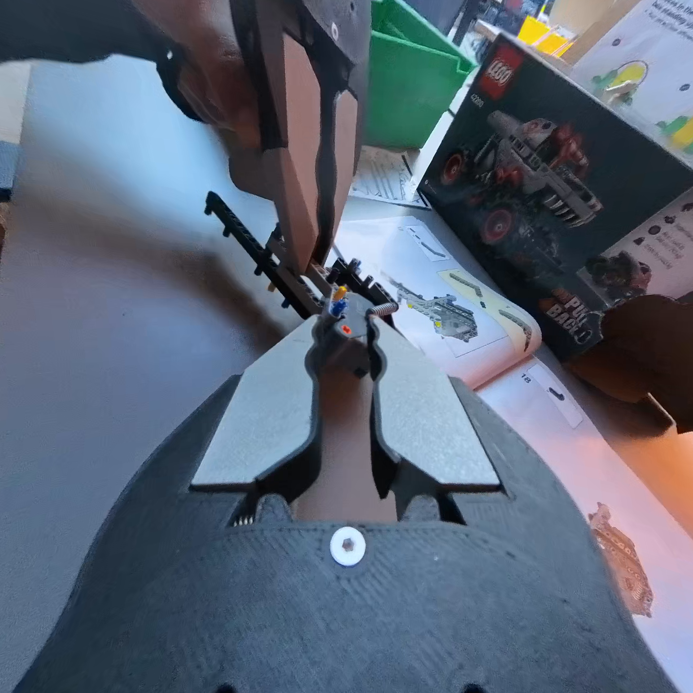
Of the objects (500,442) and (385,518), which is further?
(385,518)

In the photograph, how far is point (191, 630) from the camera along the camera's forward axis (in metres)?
0.041

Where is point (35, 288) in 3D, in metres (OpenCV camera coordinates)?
(-0.173, -0.032, 0.162)

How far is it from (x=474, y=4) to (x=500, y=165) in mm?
5602

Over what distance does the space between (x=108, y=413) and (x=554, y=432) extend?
0.285m

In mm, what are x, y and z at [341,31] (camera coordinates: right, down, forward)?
(-2, -155, 143)

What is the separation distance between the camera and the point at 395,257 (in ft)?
0.885

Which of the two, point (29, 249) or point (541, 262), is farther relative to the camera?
point (541, 262)

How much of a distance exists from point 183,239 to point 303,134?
0.407 ft

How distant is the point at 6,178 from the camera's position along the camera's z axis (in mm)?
278

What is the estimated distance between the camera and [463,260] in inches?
12.11

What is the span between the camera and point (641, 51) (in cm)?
29.2

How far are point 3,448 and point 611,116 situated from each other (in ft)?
1.306

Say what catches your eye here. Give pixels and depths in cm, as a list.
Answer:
- green bin [405, 94]: 33.4 cm
- lego box [544, 187]: 24.7 cm
- grey block [352, 326]: 15.5 cm

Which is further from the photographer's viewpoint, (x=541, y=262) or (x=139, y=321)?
(x=541, y=262)

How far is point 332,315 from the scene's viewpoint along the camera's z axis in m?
0.152

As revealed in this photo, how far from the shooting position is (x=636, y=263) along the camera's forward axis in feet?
0.689

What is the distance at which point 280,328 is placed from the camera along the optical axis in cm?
19.7
